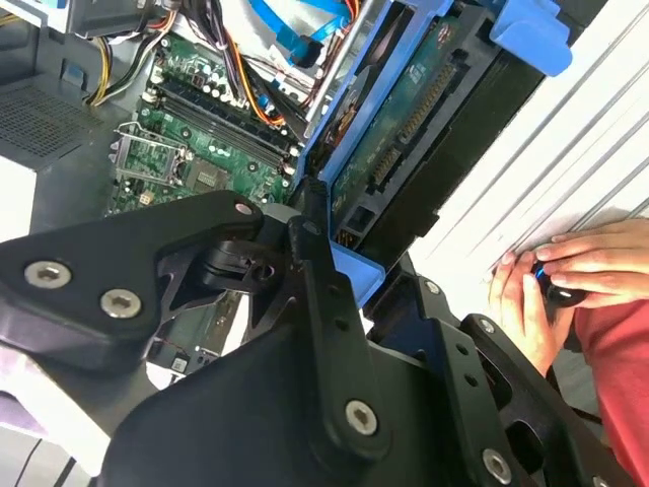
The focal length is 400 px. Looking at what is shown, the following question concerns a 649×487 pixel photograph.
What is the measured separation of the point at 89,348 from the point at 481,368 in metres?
0.076

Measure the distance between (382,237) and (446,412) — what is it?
6.1 cm

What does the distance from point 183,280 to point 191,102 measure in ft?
1.103

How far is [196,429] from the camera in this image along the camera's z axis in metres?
0.057

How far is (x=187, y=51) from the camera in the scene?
14.72 inches

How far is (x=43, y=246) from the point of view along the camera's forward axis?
0.068 meters

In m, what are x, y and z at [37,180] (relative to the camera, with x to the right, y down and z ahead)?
(-0.213, -0.046, 0.296)

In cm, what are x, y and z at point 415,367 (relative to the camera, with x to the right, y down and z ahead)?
(2.0, 2.8, 8.8)

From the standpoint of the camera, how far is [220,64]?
0.375 m

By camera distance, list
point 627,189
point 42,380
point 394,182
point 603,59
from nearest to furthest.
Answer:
point 42,380
point 394,182
point 603,59
point 627,189

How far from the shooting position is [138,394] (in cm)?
6.5

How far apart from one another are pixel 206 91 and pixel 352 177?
305 millimetres

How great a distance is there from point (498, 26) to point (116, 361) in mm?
106

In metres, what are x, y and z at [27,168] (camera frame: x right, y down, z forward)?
(-0.215, -0.053, 0.290)

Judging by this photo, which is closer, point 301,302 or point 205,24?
point 301,302

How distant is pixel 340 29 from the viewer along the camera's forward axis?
30.1 cm

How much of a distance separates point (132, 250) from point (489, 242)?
0.473m

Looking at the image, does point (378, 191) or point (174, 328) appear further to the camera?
point (174, 328)

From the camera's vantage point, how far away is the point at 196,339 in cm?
42.7

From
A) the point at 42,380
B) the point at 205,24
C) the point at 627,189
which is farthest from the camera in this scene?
the point at 627,189

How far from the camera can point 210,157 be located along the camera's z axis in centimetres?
42.9

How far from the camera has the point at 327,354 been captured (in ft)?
0.232

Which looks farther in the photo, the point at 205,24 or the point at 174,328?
the point at 174,328
